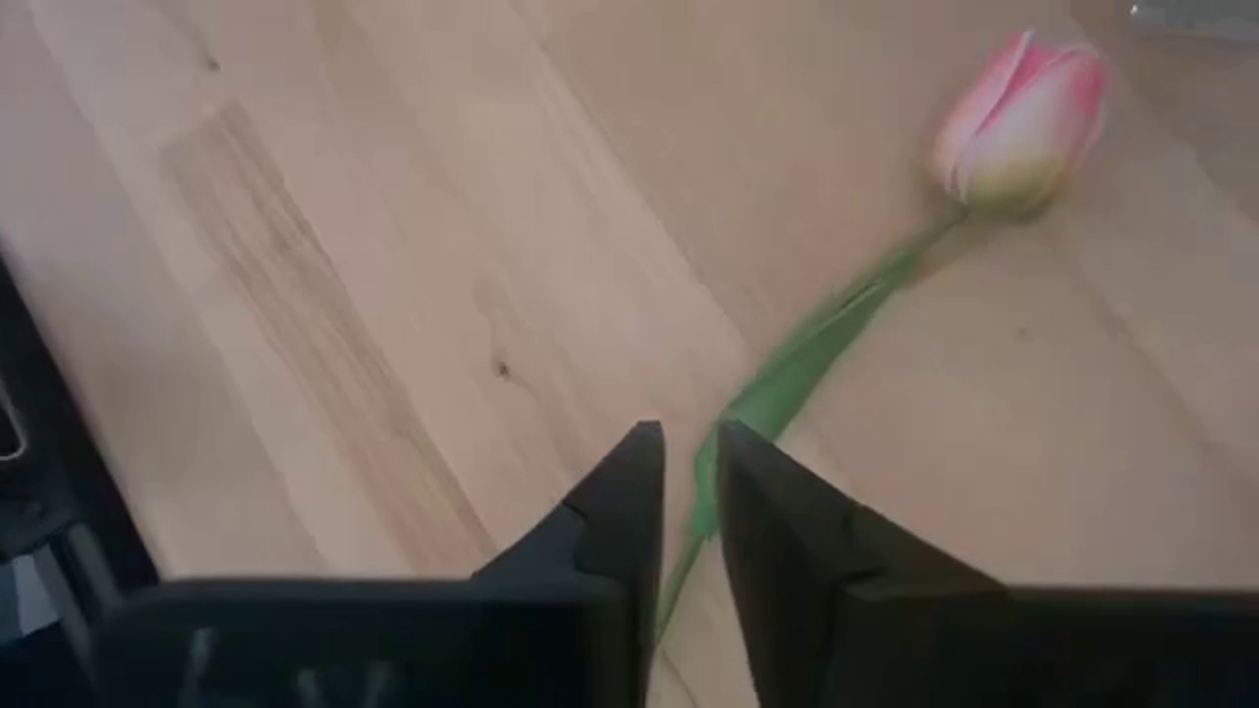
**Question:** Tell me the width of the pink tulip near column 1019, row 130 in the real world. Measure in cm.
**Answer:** 3.6

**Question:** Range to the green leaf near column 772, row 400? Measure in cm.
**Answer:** 18.6

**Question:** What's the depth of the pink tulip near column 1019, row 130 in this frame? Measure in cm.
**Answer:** 17.0

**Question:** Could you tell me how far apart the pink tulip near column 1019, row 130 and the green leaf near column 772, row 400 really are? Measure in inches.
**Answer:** 3.9

